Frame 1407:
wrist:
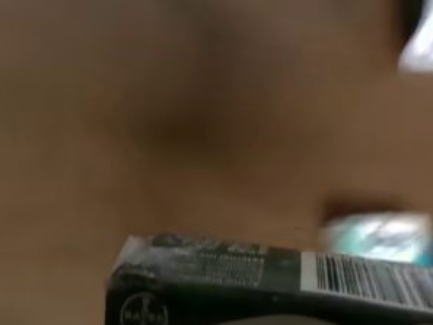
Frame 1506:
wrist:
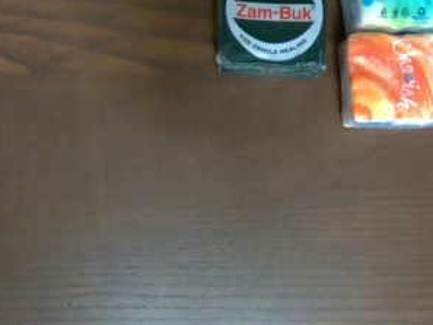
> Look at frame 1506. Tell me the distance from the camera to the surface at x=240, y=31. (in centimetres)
27.3 centimetres
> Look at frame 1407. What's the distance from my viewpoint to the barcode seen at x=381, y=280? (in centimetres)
7.3 centimetres
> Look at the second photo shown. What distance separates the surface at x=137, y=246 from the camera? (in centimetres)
29.4 centimetres
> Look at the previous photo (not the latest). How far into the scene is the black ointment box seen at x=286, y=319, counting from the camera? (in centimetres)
6.8 centimetres
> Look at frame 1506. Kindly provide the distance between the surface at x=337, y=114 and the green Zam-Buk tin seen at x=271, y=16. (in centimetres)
7.3 centimetres
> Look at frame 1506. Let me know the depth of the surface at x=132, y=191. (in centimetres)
29.5 centimetres
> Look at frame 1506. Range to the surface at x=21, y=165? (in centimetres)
29.5 centimetres
